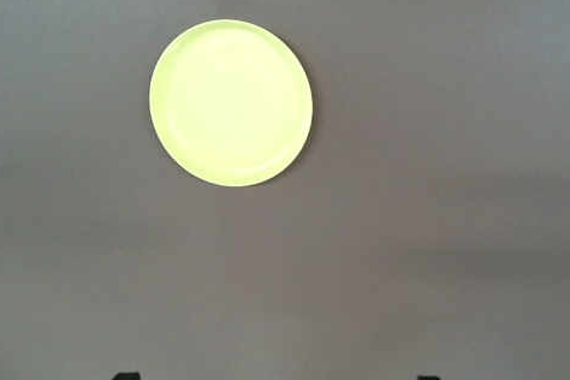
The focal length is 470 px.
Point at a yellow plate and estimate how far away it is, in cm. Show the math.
Pixel: (230, 95)
Edge pixels: (230, 21), (230, 185)
Size in the image = 185 - 21 = 164 px
Real size ≈ 18.6 cm
Distance from the camera = focal length * real size / size in the image = 470 * 18.6 / 164 = 53.3 cm
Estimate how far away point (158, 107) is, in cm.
53.8
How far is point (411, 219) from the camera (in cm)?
58.6
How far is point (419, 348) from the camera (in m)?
0.649
